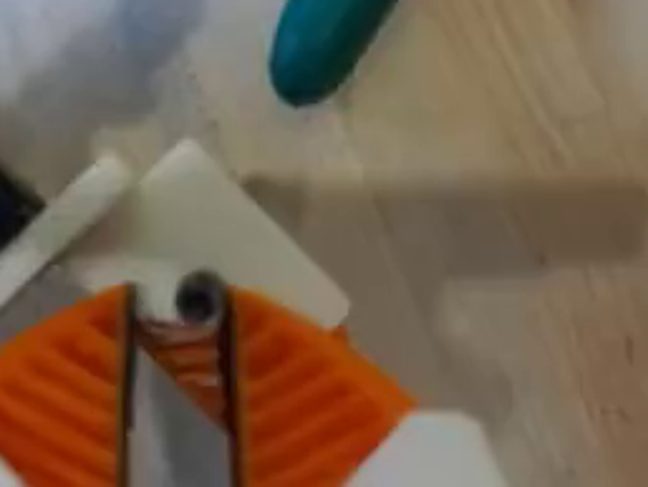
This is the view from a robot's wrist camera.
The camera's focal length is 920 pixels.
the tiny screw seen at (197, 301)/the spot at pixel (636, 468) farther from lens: The spot at pixel (636, 468)
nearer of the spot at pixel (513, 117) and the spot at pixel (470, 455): The spot at pixel (470, 455)
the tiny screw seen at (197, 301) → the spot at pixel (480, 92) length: 20.2 cm
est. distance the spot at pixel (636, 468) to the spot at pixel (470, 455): 25.4 cm
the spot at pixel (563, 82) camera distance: 36.5 cm
